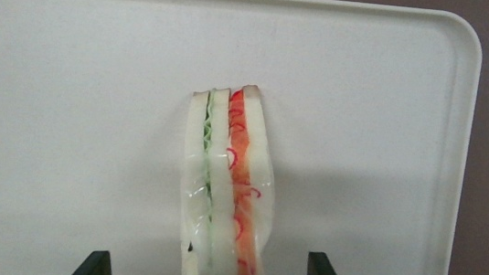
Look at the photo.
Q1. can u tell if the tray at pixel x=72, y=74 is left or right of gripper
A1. left

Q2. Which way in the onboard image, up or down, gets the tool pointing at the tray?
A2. up

